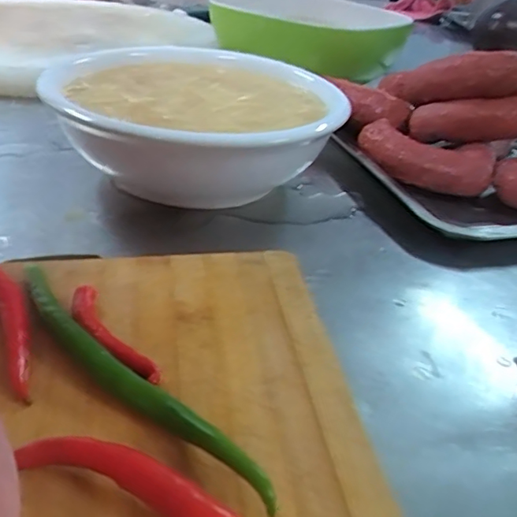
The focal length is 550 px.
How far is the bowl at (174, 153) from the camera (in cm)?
46.8
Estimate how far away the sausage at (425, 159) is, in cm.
51.2
